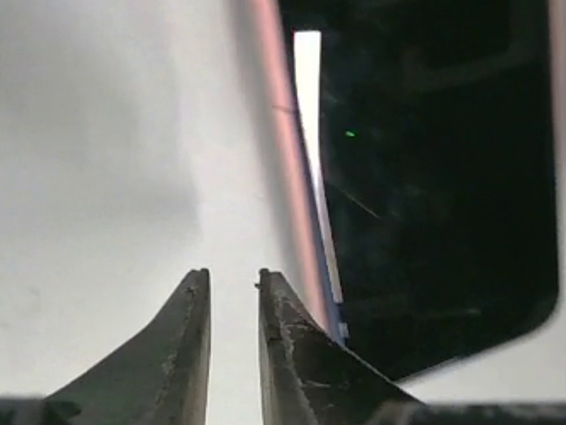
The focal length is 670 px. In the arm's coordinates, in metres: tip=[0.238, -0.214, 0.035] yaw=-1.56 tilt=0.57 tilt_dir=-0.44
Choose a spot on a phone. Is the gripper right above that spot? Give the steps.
Phone: pixel (424, 85)
Spot straight below the gripper: (202, 239)
Error right in the picture ~ 0.057 m
Error up in the picture ~ 0.037 m
Picture right, in the arm's axes = (cos(yaw), sin(yaw)) = (cos(-1.56), sin(-1.56)) = (0.011, -1.000)
Picture up, in the arm's axes = (-sin(yaw), cos(yaw)) = (1.000, 0.011)
Move = error right * picture right + error up * picture up = 0.057 * (0.011, -1.000) + 0.037 * (1.000, 0.011) = (0.038, -0.057) m
New position = tip + move = (0.238, -0.214) + (0.038, -0.057) = (0.276, -0.271) m
Distance to move = sqrt(0.038**2 + (-0.057)**2) = 0.069 m
Lined up (within 0.02 m)? 0.069 >= 0.02, so no
